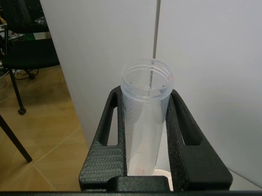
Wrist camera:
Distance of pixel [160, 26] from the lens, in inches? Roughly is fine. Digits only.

12

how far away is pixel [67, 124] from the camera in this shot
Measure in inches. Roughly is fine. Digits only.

58

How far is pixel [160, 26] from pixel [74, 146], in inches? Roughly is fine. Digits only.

48

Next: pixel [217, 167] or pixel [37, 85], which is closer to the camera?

pixel [217, 167]

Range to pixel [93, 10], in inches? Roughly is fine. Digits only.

16

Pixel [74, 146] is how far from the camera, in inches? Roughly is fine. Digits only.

51

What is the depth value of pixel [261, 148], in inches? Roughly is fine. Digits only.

12

